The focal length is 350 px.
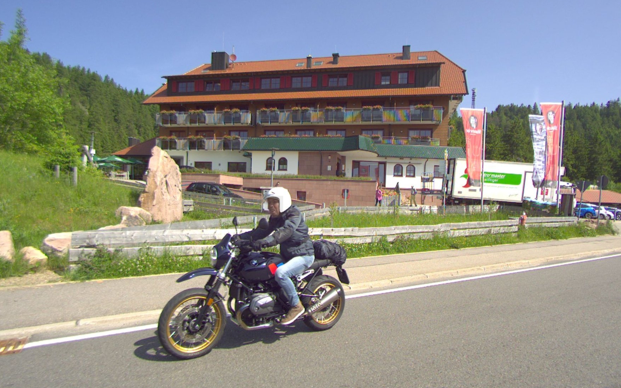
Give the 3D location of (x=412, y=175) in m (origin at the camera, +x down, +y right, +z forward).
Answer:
(-1.83, 10.41, 35.63)

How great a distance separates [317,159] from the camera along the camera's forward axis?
32827 mm

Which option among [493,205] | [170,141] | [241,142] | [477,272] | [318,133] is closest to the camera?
[477,272]

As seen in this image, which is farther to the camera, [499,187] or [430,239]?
[499,187]

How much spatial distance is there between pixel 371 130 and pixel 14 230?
3466 cm

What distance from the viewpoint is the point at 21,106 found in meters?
14.6

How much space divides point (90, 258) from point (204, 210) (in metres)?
8.90

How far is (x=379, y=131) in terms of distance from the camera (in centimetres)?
3856

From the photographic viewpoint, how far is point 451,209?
748 inches

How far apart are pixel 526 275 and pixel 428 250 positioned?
2.63 metres

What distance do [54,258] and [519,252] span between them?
11.4 metres

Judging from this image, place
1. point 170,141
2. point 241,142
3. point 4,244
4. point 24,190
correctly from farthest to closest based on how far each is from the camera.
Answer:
point 170,141 > point 241,142 > point 24,190 > point 4,244

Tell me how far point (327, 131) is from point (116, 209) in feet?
104

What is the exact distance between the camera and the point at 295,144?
3264 centimetres

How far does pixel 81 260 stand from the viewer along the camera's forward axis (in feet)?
19.7

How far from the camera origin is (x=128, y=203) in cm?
1112

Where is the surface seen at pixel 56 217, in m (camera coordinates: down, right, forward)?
(0.52, -5.93, 8.11)

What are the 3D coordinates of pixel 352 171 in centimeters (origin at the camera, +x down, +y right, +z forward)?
(-219, 429, 3604)

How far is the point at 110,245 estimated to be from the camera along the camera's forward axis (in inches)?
256

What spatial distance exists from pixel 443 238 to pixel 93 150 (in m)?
24.2

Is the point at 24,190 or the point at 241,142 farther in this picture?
the point at 241,142

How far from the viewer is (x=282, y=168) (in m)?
33.7

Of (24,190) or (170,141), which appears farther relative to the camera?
(170,141)
